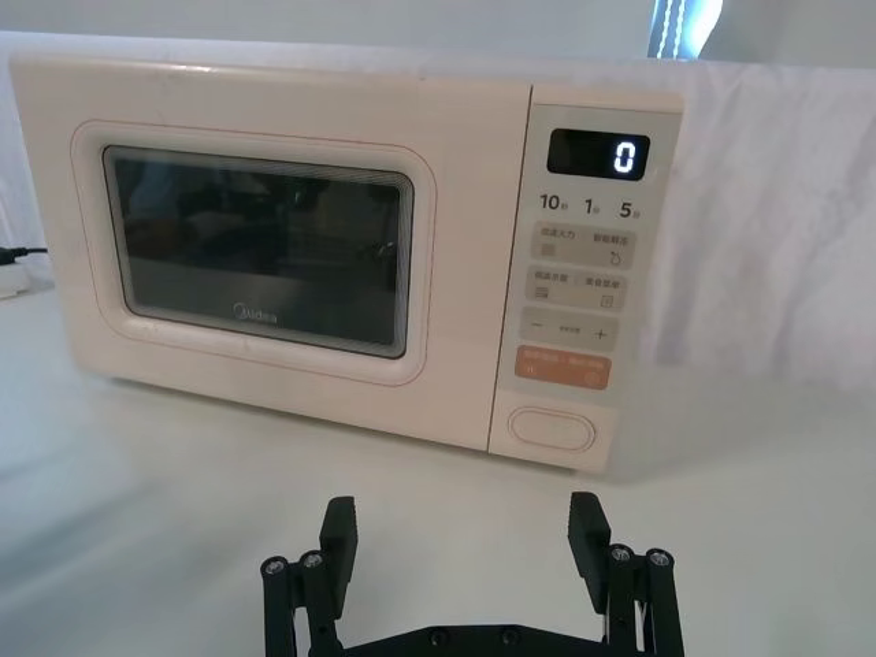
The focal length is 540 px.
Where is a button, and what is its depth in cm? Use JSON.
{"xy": [555, 429], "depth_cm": 36.1}
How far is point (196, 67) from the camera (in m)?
0.326
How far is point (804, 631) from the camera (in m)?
0.279
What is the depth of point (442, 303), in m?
0.348
